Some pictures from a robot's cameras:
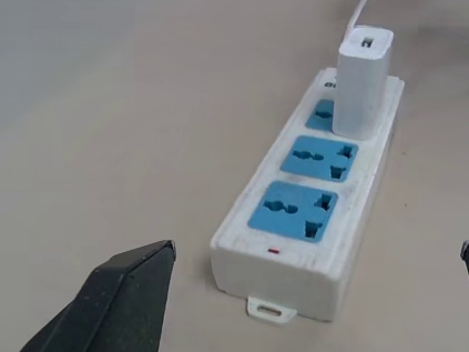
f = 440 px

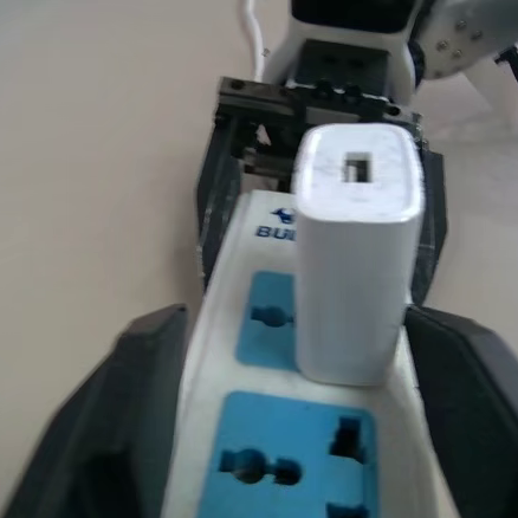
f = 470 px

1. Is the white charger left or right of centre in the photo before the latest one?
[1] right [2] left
[1] right
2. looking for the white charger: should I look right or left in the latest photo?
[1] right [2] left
[1] right
